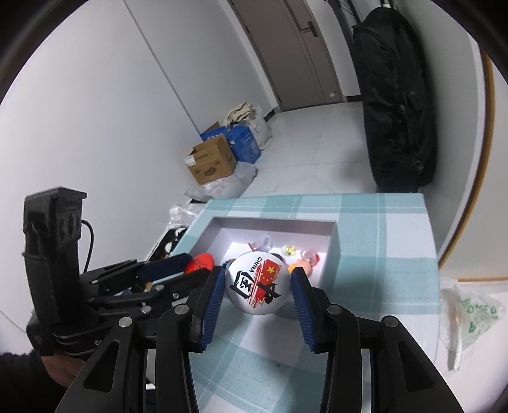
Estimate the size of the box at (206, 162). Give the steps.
Actual span ≈ 29.0 cm
Endpoints: (190, 171), (231, 151)
Span in pixels = sqrt((231 - 190)^2 + (171 - 151)^2) = 46 px
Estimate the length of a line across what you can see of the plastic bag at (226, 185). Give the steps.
Actual span ≈ 44.6 cm
Endpoints: (196, 200), (257, 170)
Span in pixels = sqrt((257 - 196)^2 + (200 - 170)^2) = 68 px
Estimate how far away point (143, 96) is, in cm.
87.1
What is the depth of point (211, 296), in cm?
8.4
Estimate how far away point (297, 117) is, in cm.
192.8
